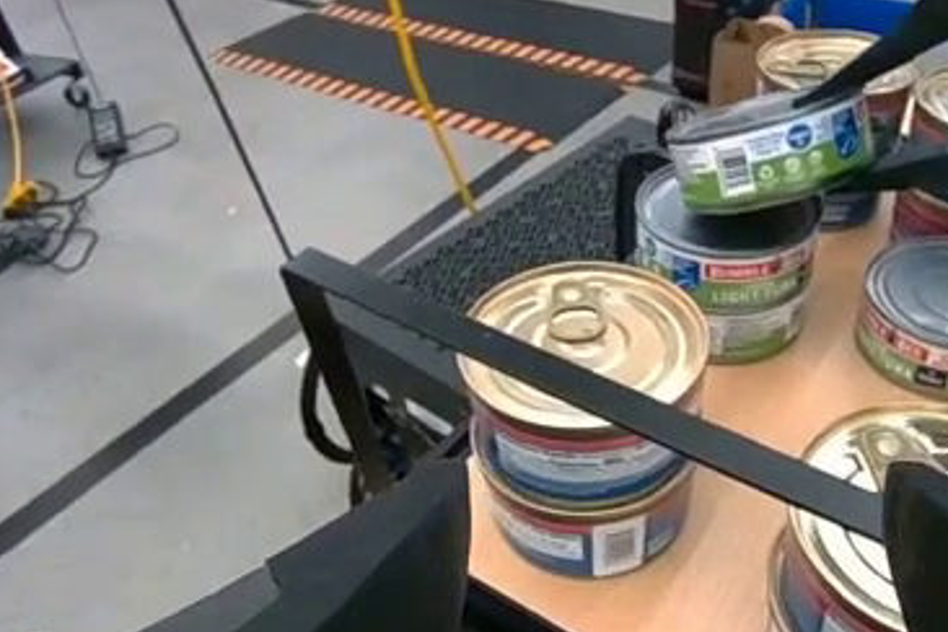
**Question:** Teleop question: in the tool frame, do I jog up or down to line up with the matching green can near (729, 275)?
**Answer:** down

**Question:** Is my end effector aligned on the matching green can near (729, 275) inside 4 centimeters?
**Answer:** no

